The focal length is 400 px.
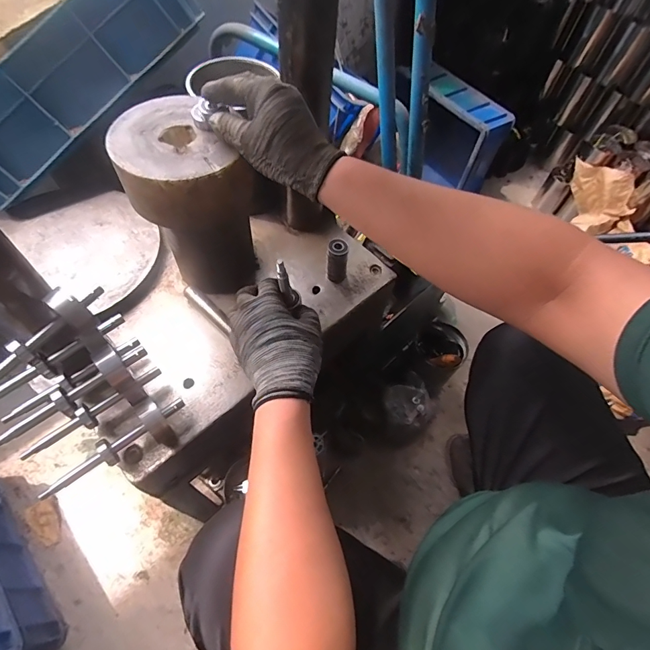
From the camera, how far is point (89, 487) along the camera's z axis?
82.4cm

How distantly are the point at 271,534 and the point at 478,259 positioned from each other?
30.6 centimetres

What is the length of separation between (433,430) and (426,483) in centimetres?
12.8

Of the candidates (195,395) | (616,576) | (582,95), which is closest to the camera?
(616,576)

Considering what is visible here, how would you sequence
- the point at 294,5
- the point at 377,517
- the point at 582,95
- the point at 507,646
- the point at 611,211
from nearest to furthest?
the point at 507,646
the point at 294,5
the point at 377,517
the point at 611,211
the point at 582,95

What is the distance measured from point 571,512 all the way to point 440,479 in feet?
1.899

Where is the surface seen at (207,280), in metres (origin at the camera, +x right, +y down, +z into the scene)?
(-0.167, -0.063, 0.567)

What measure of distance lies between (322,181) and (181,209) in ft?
0.529

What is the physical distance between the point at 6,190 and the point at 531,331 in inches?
28.38

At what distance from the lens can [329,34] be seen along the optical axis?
0.440m

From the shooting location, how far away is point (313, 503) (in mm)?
369

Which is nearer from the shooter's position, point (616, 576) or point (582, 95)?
point (616, 576)

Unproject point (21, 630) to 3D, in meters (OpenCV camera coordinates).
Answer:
(-0.474, 0.477, 0.624)

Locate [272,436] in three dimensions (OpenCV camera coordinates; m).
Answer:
(-0.050, 0.108, 0.384)

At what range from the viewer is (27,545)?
0.792 m

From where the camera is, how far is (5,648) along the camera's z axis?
0.581 m

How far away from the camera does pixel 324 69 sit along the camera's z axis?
0.469 m

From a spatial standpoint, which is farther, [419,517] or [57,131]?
[419,517]

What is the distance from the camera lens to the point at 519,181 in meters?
1.478

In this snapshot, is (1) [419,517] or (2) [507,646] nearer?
(2) [507,646]

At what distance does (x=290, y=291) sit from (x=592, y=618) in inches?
14.84

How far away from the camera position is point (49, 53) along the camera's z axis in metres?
0.545

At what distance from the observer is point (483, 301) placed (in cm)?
39.0
